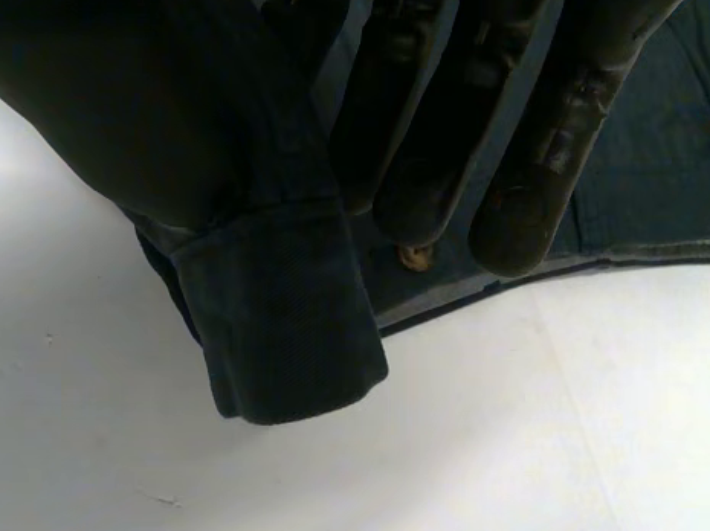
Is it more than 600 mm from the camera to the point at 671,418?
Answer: no
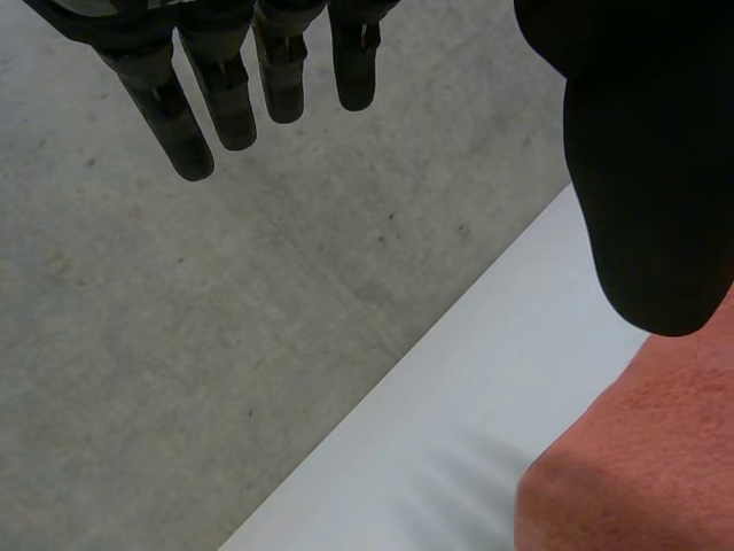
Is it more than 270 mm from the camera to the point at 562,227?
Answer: yes
